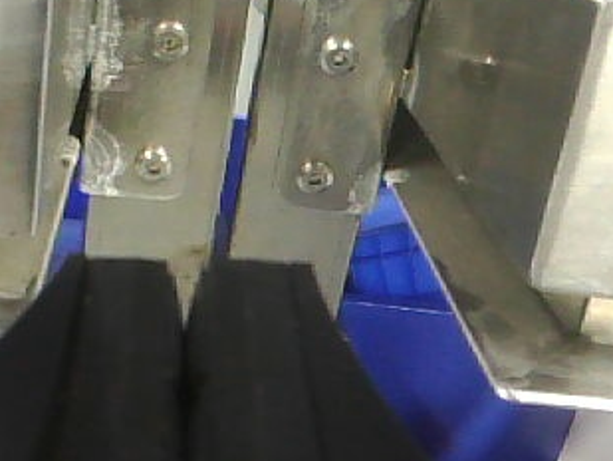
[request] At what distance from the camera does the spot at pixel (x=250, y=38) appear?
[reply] 35.6 cm.
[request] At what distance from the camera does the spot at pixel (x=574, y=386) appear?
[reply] 25.4 cm.
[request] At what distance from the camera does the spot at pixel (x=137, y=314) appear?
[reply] 10.3 cm.
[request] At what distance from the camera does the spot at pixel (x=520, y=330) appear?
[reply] 27.3 cm.
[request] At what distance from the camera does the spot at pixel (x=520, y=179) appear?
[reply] 24.1 cm.
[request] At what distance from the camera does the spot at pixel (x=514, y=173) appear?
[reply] 24.7 cm.
